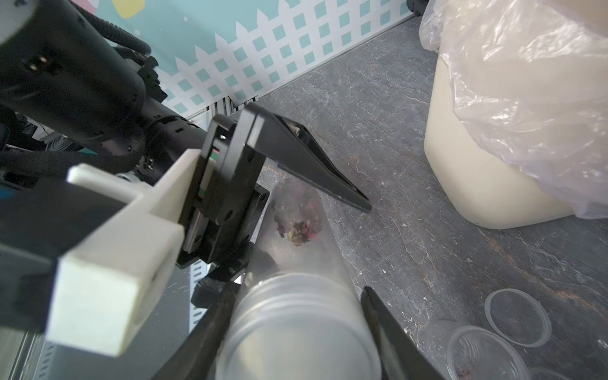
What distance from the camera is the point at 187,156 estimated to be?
106 mm

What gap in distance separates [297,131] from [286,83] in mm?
558

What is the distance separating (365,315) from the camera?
0.08 meters

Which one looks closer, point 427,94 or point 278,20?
point 427,94

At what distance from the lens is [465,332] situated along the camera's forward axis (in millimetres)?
186

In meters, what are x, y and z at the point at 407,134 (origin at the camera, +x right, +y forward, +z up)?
(0.211, 0.414, 0.090)

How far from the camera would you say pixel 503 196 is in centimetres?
22.2

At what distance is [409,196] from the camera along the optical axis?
361 mm

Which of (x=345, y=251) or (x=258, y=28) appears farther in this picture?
(x=258, y=28)

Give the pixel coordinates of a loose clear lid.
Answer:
(516,317)

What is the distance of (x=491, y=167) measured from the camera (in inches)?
8.28

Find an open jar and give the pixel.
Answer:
[477, 356]

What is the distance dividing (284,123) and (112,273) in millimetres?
92

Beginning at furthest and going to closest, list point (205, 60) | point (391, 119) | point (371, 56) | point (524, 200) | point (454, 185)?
1. point (205, 60)
2. point (371, 56)
3. point (391, 119)
4. point (454, 185)
5. point (524, 200)

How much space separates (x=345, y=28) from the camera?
0.61 m

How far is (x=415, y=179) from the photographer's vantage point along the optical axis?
37.1 cm

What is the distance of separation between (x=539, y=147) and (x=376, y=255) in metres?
0.25

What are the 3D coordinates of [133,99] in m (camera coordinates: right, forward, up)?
(-0.103, 0.132, 0.049)

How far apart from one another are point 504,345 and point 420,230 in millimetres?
169
